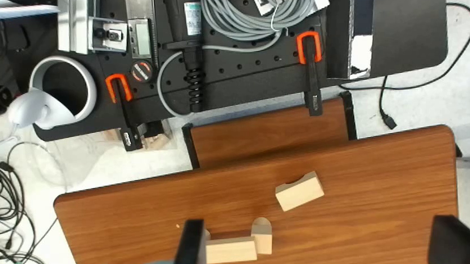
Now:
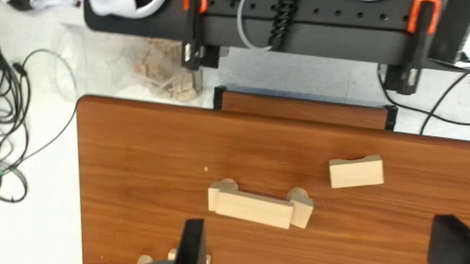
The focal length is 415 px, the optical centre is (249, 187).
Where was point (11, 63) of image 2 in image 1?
out of view
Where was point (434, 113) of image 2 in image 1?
[385, 86]
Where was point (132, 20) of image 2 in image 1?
[75, 123]
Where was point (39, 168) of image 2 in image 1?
[52, 249]
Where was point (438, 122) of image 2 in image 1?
[392, 93]
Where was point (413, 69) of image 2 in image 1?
[314, 96]
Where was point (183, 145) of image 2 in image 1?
[152, 213]
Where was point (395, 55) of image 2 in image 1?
[300, 83]
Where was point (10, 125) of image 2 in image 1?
[13, 218]
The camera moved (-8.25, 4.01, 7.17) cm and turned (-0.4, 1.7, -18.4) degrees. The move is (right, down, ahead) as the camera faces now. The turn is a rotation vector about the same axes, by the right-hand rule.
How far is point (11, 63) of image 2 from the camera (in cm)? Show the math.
Match in image 1: out of view, so can't triangulate
Estimated depth ~ 155.5 cm
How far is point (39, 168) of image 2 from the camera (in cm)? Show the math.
Match in image 1: (52, 249)
Lens distortion: small
With the camera's turn undone = (52, 249) rotated by (0.4, -1.7, 18.4) degrees = (28, 179)
Parallax in x = 28 - 39 = -11 px
Pixels from centre = 28 - 249 = -221 px
Depth = (focal length * move right - pixels from centre * move ahead) / parallax = (415 * (-8.25) - (-221) * 7.17) / (-11) = (-3423.75 - (-1584.57)) / (-11) = -1839.18 / (-11) = 167.2 cm
